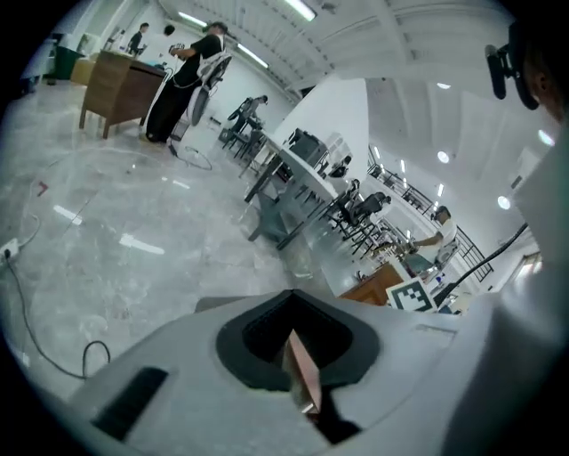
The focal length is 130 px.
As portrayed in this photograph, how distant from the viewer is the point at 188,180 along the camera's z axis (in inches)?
42.84

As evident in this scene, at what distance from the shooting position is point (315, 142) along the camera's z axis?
2.263 meters

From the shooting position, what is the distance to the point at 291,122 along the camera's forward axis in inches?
87.20

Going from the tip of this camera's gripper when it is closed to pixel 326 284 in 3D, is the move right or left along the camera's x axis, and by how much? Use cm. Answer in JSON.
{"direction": "right", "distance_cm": 28.3}

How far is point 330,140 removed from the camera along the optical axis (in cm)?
334.7

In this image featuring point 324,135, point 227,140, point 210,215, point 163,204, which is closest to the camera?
point 163,204

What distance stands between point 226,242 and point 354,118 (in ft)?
14.439

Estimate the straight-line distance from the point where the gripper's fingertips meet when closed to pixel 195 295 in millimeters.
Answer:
734

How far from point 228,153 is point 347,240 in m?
3.062

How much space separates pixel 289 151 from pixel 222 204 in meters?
0.845

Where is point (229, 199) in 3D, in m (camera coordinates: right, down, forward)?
(-0.641, -0.268, 1.394)

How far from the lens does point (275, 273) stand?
109.3 centimetres

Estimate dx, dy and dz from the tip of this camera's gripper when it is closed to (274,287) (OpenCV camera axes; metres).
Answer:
(-0.116, 0.438, 0.866)

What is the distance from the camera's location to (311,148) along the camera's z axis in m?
2.304

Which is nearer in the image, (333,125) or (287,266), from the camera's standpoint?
(287,266)

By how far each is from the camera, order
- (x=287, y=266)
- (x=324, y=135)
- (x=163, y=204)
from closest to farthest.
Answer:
(x=163, y=204) → (x=287, y=266) → (x=324, y=135)

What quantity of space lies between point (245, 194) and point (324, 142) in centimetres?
293.5

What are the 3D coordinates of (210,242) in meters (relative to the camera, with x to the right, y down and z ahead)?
(-0.544, 0.134, 0.856)

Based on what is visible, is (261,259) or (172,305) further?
(261,259)

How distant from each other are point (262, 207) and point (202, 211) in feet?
1.972

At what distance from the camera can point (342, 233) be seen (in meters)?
2.894

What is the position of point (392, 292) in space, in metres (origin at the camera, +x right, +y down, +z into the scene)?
(0.172, 0.114, 0.175)

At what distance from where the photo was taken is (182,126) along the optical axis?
129.5cm

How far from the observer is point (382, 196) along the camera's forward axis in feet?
6.905

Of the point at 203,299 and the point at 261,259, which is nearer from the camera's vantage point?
the point at 203,299

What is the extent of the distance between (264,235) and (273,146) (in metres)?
1.365

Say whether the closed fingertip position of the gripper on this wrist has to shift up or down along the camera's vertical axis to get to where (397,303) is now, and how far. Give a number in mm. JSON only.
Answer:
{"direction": "down", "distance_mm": 71}
